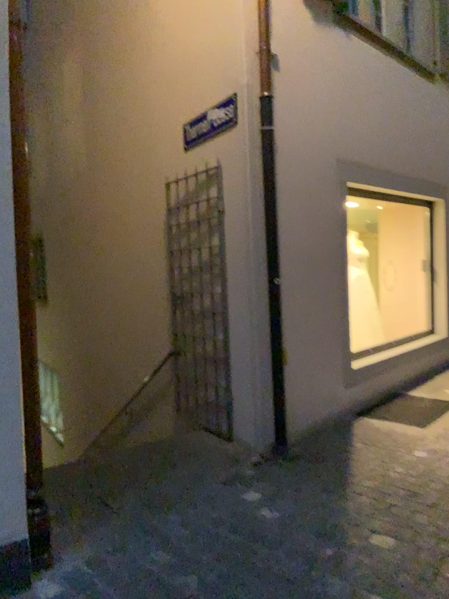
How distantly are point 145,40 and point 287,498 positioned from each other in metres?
4.01

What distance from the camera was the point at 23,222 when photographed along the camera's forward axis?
2.27 meters

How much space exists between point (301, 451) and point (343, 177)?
8.03 ft

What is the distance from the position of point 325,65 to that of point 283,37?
0.64 metres

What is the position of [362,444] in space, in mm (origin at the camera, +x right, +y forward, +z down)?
(1011, 3637, 1103)

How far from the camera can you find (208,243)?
3979mm

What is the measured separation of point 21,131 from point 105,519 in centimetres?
202

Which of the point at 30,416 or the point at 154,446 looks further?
the point at 154,446

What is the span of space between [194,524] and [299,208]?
247 cm

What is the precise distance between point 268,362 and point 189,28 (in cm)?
276

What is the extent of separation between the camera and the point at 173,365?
184 inches

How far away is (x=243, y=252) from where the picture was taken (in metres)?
3.58

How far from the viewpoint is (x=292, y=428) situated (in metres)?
3.99

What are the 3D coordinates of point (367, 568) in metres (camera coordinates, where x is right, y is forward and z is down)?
(0.64, 2.22, 1.22)

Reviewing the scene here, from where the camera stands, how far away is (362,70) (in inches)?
186

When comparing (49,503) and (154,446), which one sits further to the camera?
(154,446)

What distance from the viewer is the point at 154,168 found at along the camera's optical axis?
15.4 feet

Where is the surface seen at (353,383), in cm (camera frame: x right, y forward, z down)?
(123, 475, 86)

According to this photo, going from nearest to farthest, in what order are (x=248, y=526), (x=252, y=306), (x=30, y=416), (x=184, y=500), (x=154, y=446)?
(x=30, y=416), (x=248, y=526), (x=184, y=500), (x=252, y=306), (x=154, y=446)

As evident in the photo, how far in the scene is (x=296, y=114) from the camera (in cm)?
394

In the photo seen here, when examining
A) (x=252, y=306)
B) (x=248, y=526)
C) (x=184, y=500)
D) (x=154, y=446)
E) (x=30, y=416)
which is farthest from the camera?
(x=154, y=446)

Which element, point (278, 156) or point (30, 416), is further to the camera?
point (278, 156)

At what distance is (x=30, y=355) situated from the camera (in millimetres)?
2305
